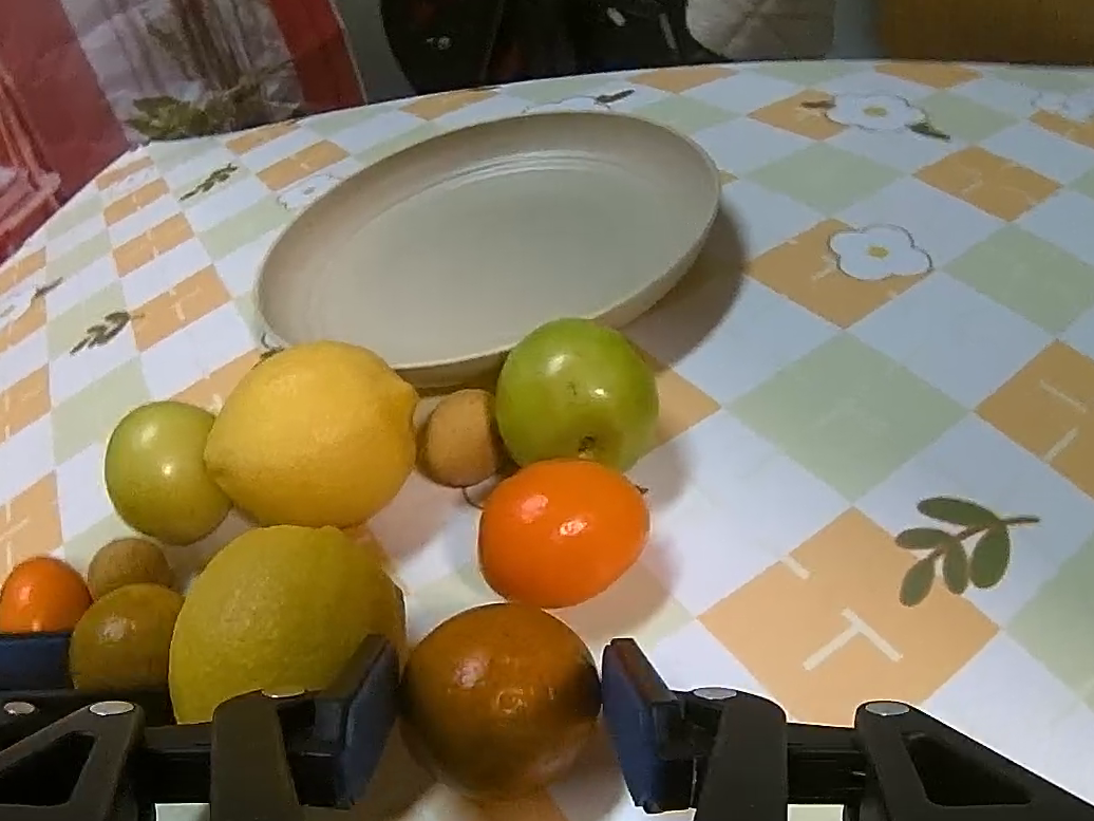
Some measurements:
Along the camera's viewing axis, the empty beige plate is 34.3 cm out.
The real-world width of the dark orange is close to 3.8 cm.
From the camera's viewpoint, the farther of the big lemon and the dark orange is the big lemon.
